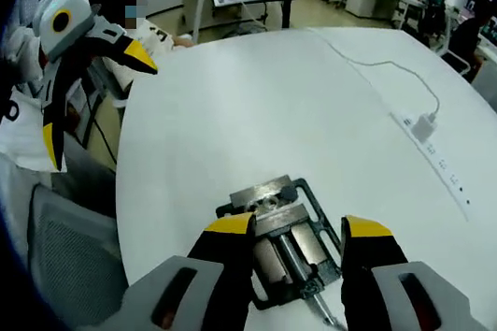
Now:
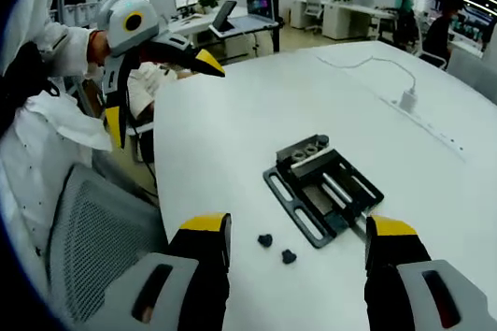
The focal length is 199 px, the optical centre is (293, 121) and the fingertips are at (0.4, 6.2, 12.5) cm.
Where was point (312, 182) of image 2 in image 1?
[267, 242]
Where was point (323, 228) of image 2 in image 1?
[271, 293]
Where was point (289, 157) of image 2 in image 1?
[243, 206]
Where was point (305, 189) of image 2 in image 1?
[257, 250]
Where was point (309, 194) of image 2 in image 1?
[261, 256]
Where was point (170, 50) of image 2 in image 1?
[104, 44]
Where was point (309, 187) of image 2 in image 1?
[263, 248]
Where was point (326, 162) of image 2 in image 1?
[288, 222]
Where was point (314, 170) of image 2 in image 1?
[271, 231]
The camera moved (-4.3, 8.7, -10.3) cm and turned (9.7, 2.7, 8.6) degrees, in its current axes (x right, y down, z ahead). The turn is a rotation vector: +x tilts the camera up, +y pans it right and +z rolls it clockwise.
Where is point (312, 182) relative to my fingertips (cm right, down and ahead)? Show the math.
Same point in image 1: (267, 242)
Lens distortion: too large to triangulate
Depth by eye ≈ 27.5 cm
Right of the camera ≈ 2.8 cm
Down from the camera ≈ 8.7 cm
Offset = (right, down, depth) - fingertips = (2.8, 8.7, 27.5) - (0.4, 6.2, 12.5) = (2.4, 2.5, 15.0) cm
Would closing now pinch that exact spot? no
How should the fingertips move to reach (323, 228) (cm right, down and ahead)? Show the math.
Same point in image 1: (271, 293)
Lens distortion: too large to triangulate
Depth by eye ≈ 23.7 cm
Right of the camera ≈ 4.1 cm
Down from the camera ≈ 14.3 cm
Offset = (right, down, depth) - fingertips = (4.1, 14.3, 23.7) - (0.4, 6.2, 12.5) = (3.7, 8.1, 11.2) cm
Would closing now pinch that exact spot? no
